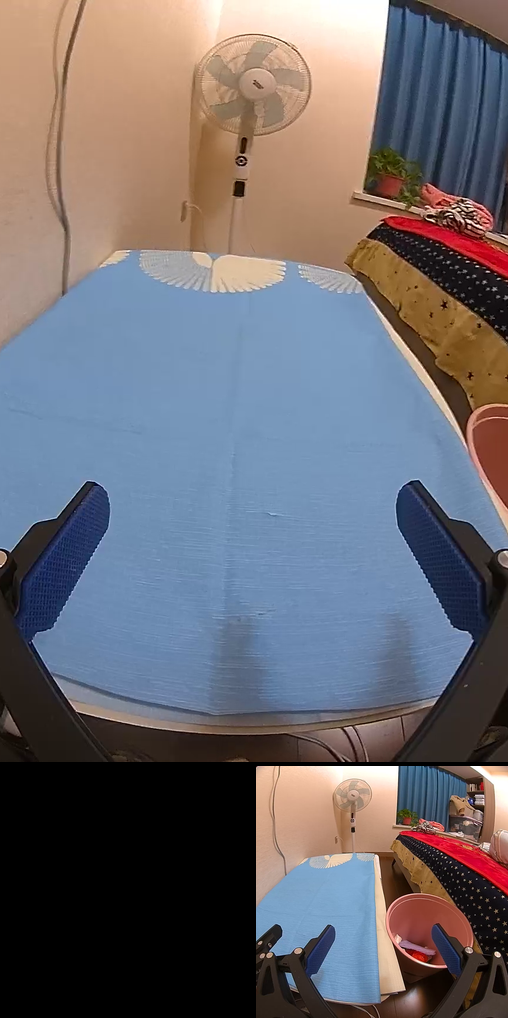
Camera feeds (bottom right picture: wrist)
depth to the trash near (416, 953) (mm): 382
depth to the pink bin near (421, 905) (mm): 393
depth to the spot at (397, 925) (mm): 394
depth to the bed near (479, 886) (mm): 243
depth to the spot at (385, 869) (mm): 1446
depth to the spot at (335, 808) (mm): 1109
